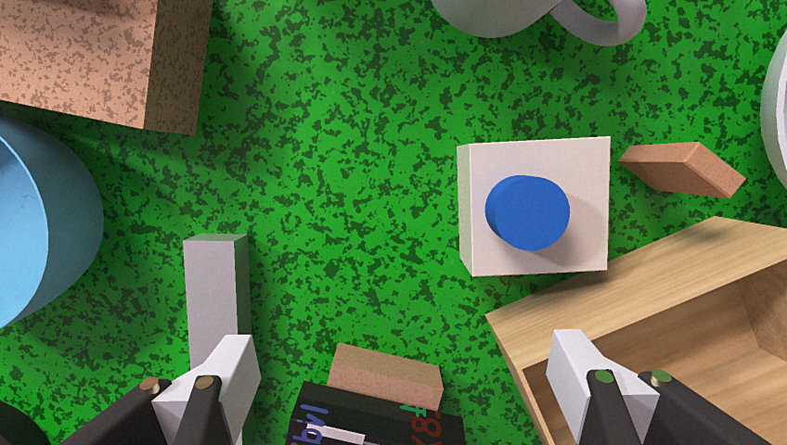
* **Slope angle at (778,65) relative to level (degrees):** 68
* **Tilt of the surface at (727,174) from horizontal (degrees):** 0
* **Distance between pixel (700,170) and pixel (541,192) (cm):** 6.7
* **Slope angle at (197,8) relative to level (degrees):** 90
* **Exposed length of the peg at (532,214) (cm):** 1.9
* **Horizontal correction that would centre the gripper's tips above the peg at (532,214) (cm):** 6.7
